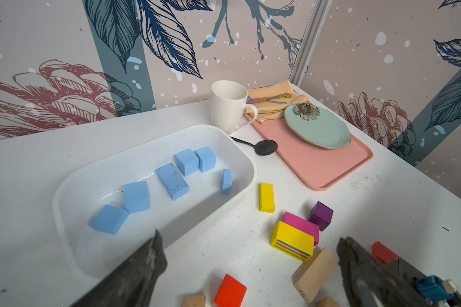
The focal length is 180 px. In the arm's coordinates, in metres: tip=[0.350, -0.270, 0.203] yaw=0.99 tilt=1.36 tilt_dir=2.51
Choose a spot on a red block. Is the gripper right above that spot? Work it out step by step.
Red block: at (231, 291)
Where the gripper would land: below the image
Offset right in the image ≈ 0.012 m
Offset up in the image ≈ 0.020 m
Image right, in the arm's axes = (cos(yaw), sin(yaw)) = (cos(0.99), sin(0.99)) = (0.549, 0.836)
Image up, in the arm's axes = (-sin(yaw), cos(yaw)) = (-0.836, 0.549)
Move = offset right * image right + offset up * image up = 0.012 * (0.549, 0.836) + 0.020 * (-0.836, 0.549) = (-0.010, 0.021) m
New position = tip + move = (0.350, -0.270) + (-0.010, 0.021) = (0.340, -0.249) m
Distance to move = sqrt((-0.010)^2 + 0.021^2) = 0.023 m
Lined up (within 0.02 m)? 0.023 >= 0.02, so no
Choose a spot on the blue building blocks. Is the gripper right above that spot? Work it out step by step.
Blue building blocks: at (172, 181)
Where the gripper would land: below the image
Offset right in the image ≈ -0.099 m
Offset up in the image ≈ 0.160 m
Image right, in the arm's axes = (cos(yaw), sin(yaw)) = (cos(0.99), sin(0.99)) = (0.549, 0.836)
Image up, in the arm's axes = (-sin(yaw), cos(yaw)) = (-0.836, 0.549)
Move = offset right * image right + offset up * image up = -0.099 * (0.549, 0.836) + 0.160 * (-0.836, 0.549) = (-0.188, 0.005) m
New position = tip + move = (0.350, -0.270) + (-0.188, 0.005) = (0.162, -0.265) m
Distance to move = sqrt((-0.188)^2 + 0.005^2) = 0.188 m
Lined up (within 0.02 m)? 0.188 >= 0.02, so no
